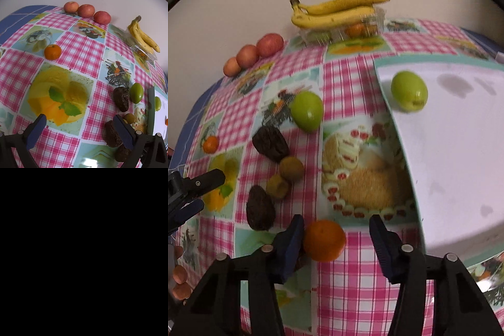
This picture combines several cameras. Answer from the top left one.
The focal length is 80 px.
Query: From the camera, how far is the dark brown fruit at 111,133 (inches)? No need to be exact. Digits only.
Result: 5
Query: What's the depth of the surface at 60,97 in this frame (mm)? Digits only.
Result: 142
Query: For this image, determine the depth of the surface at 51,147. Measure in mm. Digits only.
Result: 103
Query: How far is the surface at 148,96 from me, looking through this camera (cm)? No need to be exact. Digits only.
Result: 23
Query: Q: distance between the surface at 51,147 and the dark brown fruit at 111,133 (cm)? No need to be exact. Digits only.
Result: 11
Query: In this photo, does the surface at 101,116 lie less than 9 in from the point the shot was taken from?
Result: yes
